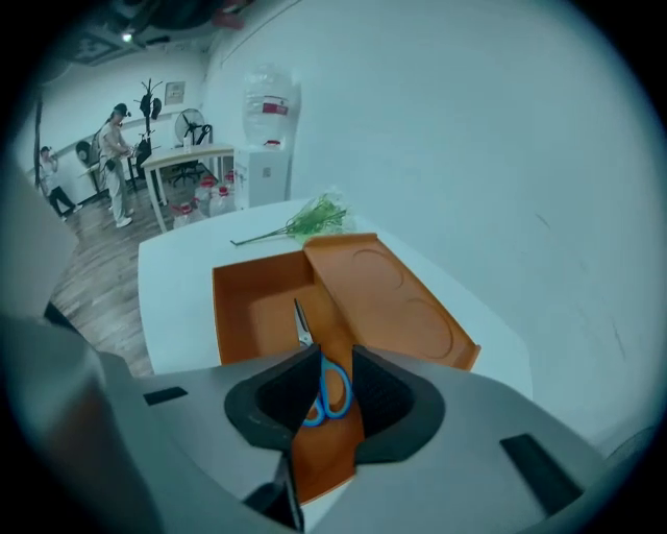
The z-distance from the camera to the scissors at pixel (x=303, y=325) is 0.197 meters.
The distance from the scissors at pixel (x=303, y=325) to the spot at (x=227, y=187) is 1.277 meters.
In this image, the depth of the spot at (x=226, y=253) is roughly 0.252 meters.
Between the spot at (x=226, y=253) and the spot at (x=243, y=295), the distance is 0.108 meters.
